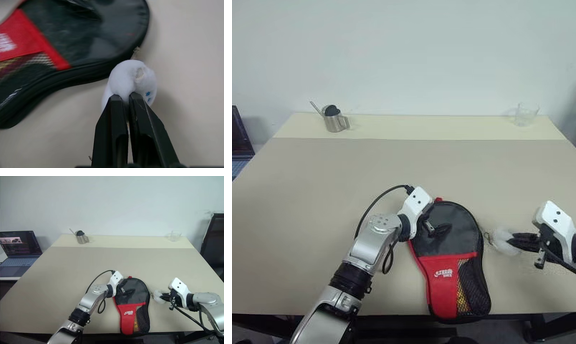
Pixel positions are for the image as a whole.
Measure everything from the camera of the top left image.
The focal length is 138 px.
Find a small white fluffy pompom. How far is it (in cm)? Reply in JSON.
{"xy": [131, 84], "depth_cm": 8.8}
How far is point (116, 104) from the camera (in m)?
0.075
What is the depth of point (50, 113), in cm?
15.4
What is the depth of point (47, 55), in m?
0.158
